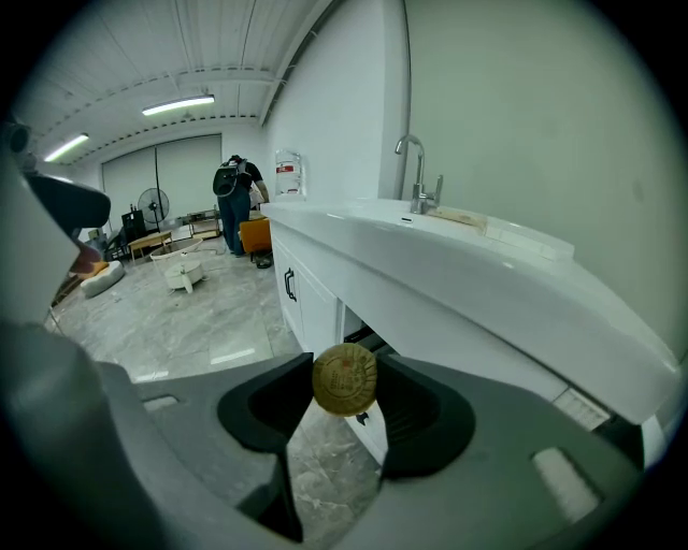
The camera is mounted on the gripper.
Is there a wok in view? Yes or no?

no

Say the depth of pixel [277, 297].

133.1 centimeters

Point to a round golden-brown disc.

[344, 376]

